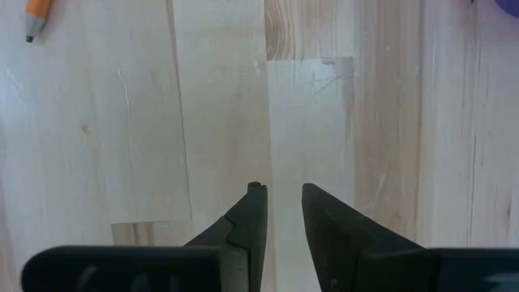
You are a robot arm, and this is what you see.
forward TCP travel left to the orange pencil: 0.039 metres
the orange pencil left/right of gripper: Left
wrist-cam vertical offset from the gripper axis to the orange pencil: Up: 0.070 metres
